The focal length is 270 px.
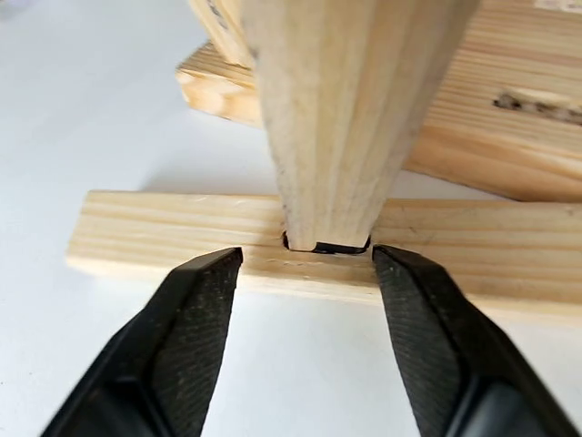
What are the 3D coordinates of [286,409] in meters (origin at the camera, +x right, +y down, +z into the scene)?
(-0.004, 0.055, 0.089)

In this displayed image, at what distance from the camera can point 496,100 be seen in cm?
12.0

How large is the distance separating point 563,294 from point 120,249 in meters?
0.165

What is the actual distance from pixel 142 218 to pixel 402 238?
10.9 centimetres

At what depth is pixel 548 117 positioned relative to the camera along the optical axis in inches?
4.43

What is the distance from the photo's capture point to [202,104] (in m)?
0.173

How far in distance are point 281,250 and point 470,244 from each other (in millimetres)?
68

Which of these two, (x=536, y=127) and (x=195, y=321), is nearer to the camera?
(x=195, y=321)

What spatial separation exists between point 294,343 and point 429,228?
0.064m

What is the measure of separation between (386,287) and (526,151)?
86mm

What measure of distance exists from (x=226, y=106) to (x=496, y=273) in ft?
0.529

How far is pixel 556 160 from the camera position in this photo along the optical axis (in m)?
0.107

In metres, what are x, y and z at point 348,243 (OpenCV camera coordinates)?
(0.018, 0.003, 0.097)

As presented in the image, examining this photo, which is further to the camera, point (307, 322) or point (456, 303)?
point (307, 322)

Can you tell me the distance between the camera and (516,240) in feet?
0.321

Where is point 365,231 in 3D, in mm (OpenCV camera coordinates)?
(21, -1, 87)

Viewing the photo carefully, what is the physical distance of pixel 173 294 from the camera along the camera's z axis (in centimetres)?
6.4

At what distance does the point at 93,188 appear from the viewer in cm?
14.9

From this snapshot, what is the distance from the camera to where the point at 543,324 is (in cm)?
9.3

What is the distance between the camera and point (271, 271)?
0.103 metres

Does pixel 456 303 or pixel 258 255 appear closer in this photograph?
pixel 456 303
